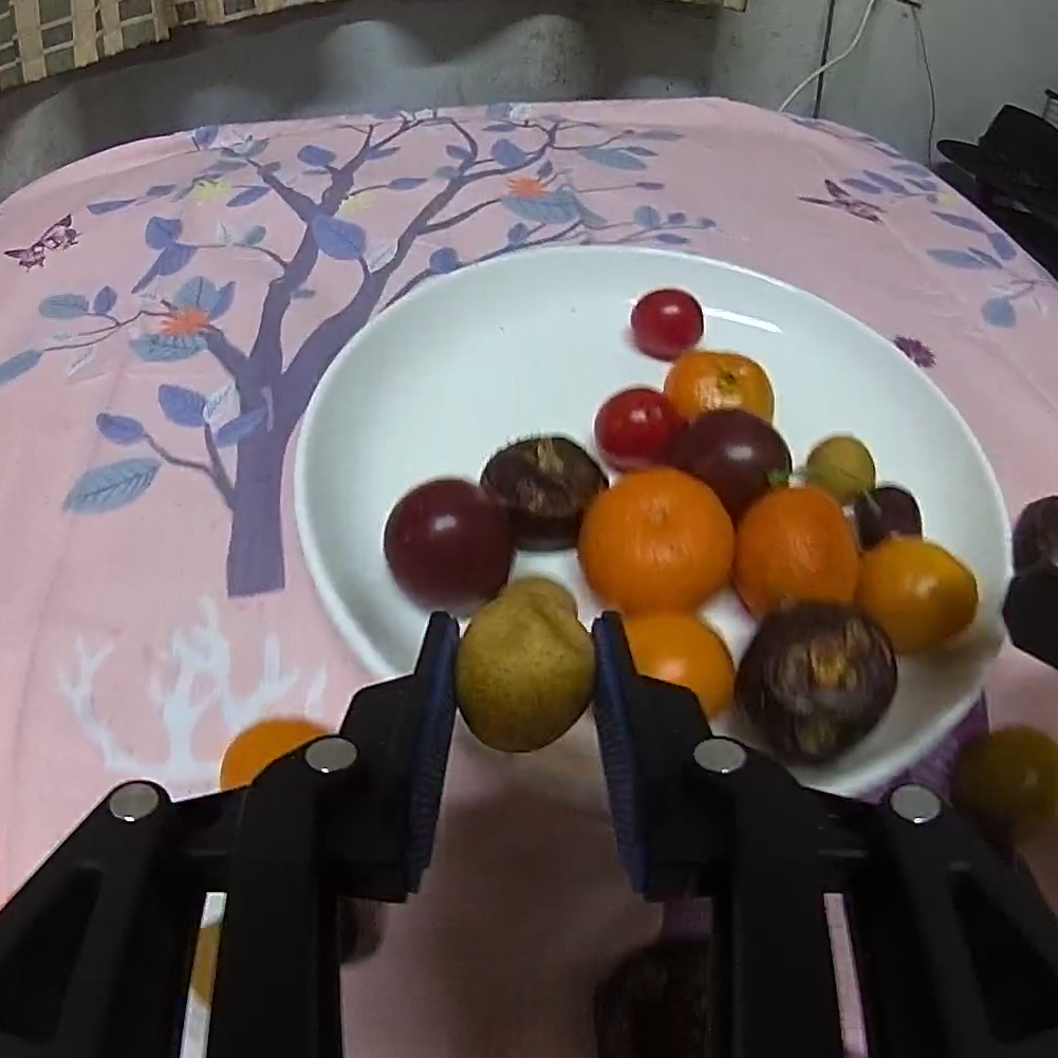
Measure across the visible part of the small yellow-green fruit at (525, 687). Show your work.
Real size ≈ 3.3 cm
Edge pixels: (525, 575), (525, 753)
Size in the image = 753 − 575 = 178 px
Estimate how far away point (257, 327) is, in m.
0.304
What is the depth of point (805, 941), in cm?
4.7
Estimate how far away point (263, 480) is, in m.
0.237
